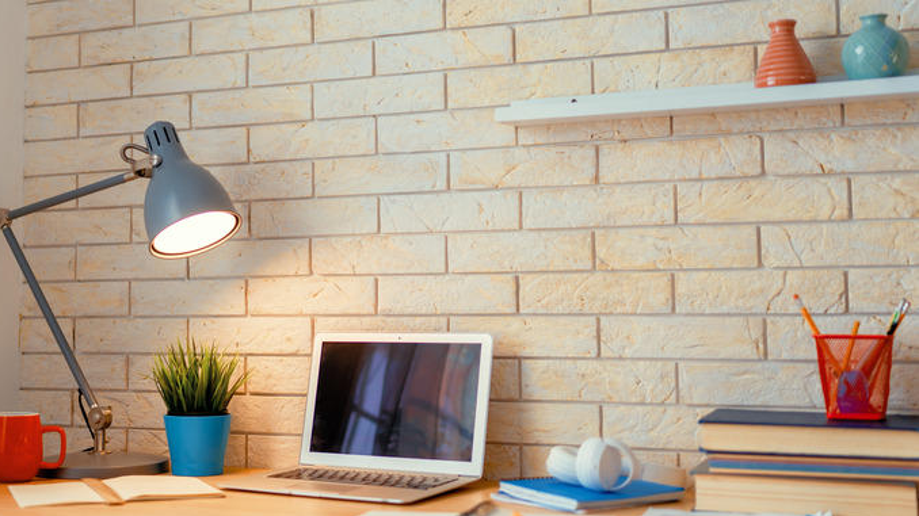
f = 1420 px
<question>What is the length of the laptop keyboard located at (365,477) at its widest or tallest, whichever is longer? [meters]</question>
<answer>I make the laptop keyboard located at (365,477) about 0.260 m.</answer>
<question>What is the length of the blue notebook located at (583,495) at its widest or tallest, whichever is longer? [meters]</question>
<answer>I make the blue notebook located at (583,495) about 0.249 m.</answer>
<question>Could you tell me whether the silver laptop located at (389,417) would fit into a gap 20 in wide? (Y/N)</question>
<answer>Y</answer>
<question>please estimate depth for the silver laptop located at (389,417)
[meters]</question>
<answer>2.137 m from the camera.</answer>
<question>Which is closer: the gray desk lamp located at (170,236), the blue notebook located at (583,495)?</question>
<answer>Going with the blue notebook.</answer>
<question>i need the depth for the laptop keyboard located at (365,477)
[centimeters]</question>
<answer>Around 205.4 cm.</answer>
